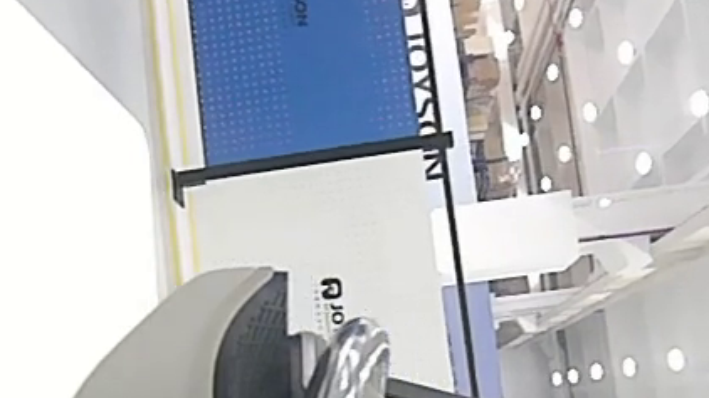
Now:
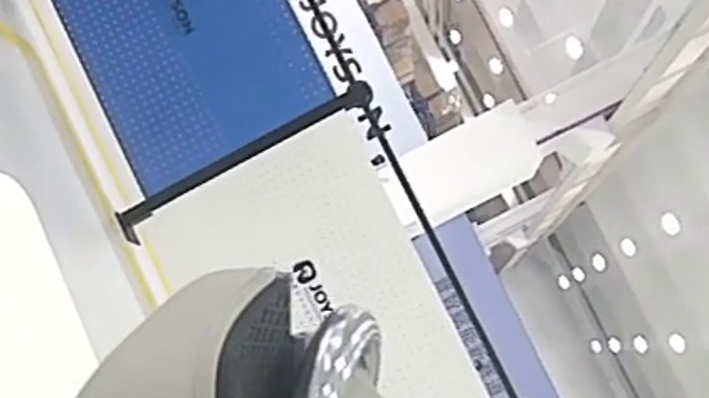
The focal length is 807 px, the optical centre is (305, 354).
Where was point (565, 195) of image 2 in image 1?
[587, 298]
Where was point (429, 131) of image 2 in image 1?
[480, 193]
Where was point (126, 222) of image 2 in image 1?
[179, 182]
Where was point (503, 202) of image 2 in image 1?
[526, 284]
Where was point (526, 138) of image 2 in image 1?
[570, 232]
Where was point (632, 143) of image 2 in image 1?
[667, 272]
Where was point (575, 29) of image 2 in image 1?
[650, 146]
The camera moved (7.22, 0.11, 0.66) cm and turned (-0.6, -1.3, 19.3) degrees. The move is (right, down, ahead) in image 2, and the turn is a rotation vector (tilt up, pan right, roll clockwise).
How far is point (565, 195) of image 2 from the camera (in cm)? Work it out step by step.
In image 1: (587, 298)
Lens distortion: small
Without the rotation = (587, 298) rotated by (0.6, 1.3, -19.3) degrees = (572, 195)
Parallax in x = 572 - 565 = 7 px, too small to triangulate
Depth by eye ≈ 701.8 cm
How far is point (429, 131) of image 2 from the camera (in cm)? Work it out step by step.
In image 1: (480, 193)
Lens distortion: small
Without the rotation = (480, 193) rotated by (0.6, 1.3, -19.3) degrees = (434, 131)
Parallax in x = 434 - 429 = 5 px, too small to triangulate
Depth by eye ≈ 689.7 cm
